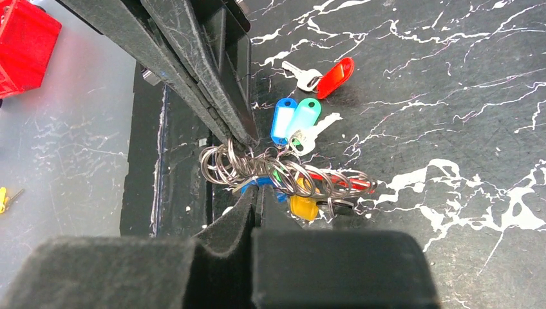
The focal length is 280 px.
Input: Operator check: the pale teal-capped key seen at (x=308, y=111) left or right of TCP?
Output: right
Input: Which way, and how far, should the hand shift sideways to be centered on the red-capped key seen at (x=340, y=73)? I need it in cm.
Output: 6.8 right
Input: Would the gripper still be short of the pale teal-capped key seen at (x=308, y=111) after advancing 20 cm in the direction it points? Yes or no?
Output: No
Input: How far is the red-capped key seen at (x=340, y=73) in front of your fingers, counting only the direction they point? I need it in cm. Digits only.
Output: 12.8
